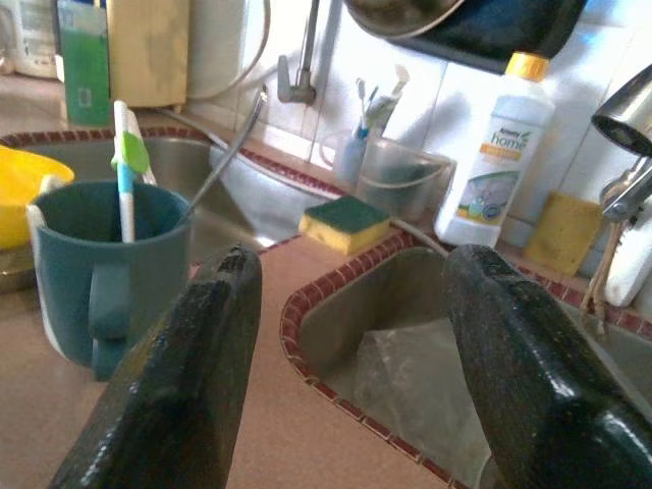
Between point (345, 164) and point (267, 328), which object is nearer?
point (267, 328)

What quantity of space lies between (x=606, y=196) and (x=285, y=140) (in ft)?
1.648

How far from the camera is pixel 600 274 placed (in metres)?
0.461

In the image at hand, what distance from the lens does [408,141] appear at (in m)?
0.617

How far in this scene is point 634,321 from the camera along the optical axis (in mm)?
447

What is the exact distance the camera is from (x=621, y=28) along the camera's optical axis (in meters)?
0.449

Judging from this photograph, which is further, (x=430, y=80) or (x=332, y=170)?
(x=332, y=170)

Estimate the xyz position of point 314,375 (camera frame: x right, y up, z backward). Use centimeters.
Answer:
(-0.9, -9.0, -27.4)

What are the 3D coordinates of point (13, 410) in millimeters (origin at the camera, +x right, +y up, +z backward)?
(-160, -87, -208)

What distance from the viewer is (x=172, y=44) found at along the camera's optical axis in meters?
0.745

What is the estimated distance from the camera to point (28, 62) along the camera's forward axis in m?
0.834

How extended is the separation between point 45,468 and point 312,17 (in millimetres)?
628

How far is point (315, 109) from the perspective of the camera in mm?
695

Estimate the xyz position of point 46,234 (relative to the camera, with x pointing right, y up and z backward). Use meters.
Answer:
(-0.129, 0.002, -0.187)

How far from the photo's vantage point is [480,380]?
8.1 cm

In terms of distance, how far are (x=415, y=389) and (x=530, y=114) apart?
322 mm

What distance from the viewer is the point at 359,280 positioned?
0.426 metres

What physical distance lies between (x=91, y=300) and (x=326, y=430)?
0.144 metres

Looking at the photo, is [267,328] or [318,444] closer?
[318,444]

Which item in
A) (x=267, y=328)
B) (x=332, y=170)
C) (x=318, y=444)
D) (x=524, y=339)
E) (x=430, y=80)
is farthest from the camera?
(x=332, y=170)

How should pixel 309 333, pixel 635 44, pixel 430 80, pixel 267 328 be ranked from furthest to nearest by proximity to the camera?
1. pixel 430 80
2. pixel 635 44
3. pixel 309 333
4. pixel 267 328

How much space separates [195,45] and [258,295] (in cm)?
85.3
